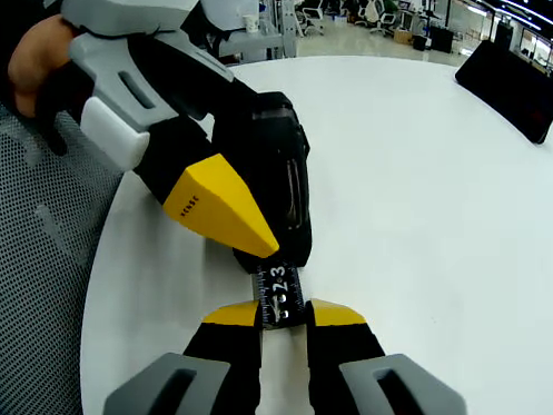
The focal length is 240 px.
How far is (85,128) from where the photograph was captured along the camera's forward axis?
71mm

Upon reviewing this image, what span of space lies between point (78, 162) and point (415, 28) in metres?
5.234

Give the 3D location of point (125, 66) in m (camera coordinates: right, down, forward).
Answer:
(-0.073, -0.066, 0.080)

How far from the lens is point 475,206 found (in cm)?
15.2

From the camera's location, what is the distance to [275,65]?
0.371 m

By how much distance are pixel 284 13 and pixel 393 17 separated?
4431mm

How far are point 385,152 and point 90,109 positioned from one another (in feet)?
0.729

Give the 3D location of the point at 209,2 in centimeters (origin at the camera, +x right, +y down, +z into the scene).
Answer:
(-30.4, -90.8, 72.7)

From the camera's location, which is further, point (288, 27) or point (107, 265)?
point (288, 27)

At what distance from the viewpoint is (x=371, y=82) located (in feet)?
0.990

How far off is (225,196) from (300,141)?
1.62 inches

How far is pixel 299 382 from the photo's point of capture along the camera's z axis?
9.9 cm

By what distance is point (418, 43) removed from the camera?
9.398 feet

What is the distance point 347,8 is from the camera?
3.469 meters

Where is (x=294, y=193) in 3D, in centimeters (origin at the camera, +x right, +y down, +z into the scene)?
(0.8, -0.6, 10.3)

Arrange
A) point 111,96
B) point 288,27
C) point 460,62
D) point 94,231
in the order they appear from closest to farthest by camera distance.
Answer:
point 111,96
point 94,231
point 288,27
point 460,62

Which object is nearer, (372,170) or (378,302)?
(378,302)

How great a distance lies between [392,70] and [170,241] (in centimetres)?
44.0

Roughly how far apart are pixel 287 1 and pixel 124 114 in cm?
91.6

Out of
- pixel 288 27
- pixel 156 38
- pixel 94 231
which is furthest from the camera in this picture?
pixel 288 27

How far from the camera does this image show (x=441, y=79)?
0.328 m

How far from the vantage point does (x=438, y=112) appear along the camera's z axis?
24.6 centimetres

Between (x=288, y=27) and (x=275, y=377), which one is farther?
(x=288, y=27)
